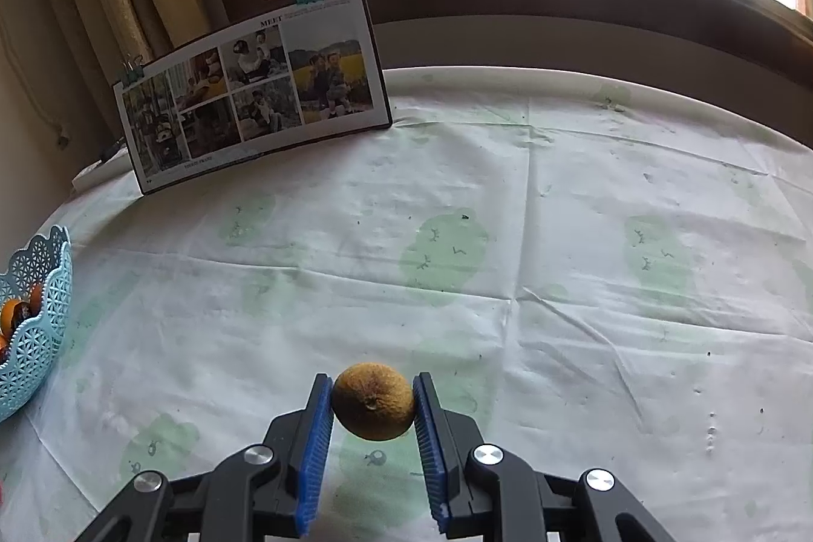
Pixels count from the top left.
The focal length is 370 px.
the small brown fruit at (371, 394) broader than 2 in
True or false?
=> false
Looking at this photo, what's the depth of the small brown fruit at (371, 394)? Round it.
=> 11 cm
